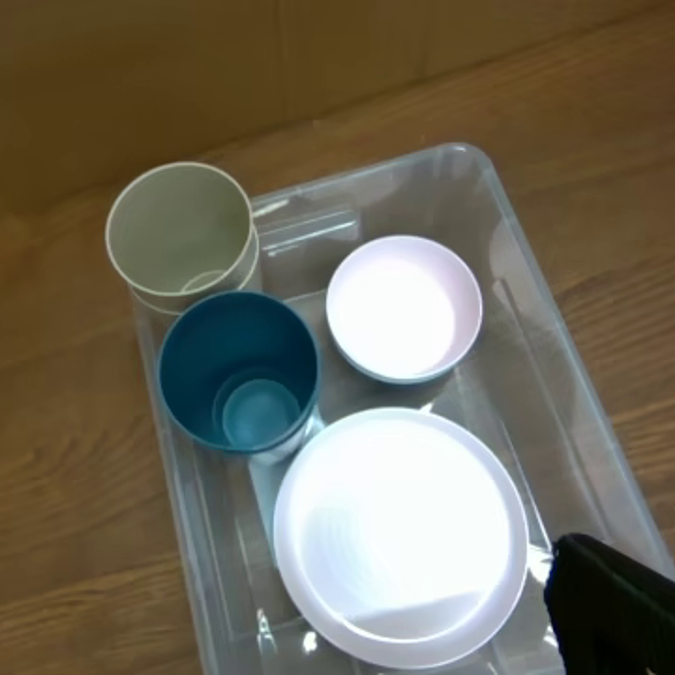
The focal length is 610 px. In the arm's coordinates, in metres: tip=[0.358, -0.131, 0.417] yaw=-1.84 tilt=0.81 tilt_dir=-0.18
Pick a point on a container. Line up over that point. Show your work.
Container: at (518, 392)
Spot straight below the gripper: (302, 563)
Offset right in the image ~ 0.173 m
Offset up in the image ~ 0.129 m
Image right, in the arm's axes = (cos(yaw), sin(yaw)) = (cos(-1.84), sin(-1.84)) = (-0.266, -0.964)
Image up, in the arm's axes = (-sin(yaw), cos(yaw)) = (0.964, -0.266)
Move = offset right * image right + offset up * image up = 0.173 * (-0.266, -0.964) + 0.129 * (0.964, -0.266) = (0.078, -0.201) m
New position = tip + move = (0.358, -0.131) + (0.078, -0.201) = (0.436, -0.332) m
Length of the move = sqrt(0.078**2 + (-0.201)**2) = 0.216 m
Lined up before the move (within 0.02 m)? 0.216 >= 0.02, so no
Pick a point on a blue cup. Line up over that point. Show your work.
Blue cup: at (239, 362)
Spot straight below the gripper: (302, 563)
Offset right in the image ~ -0.041 m
Offset up in the image ~ 0.133 m
Image right, in the arm's axes = (cos(yaw), sin(yaw)) = (cos(-1.84), sin(-1.84)) = (-0.266, -0.964)
Image up, in the arm's axes = (-sin(yaw), cos(yaw)) = (0.964, -0.266)
Move = offset right * image right + offset up * image up = -0.041 * (-0.266, -0.964) + 0.133 * (0.964, -0.266) = (0.139, 0.004) m
New position = tip + move = (0.358, -0.131) + (0.139, 0.004) = (0.497, -0.127) m
Length of the move = sqrt(0.139**2 + 0.004**2) = 0.139 m
Lined up before the move (within 0.02 m)? 0.139 >= 0.02, so no
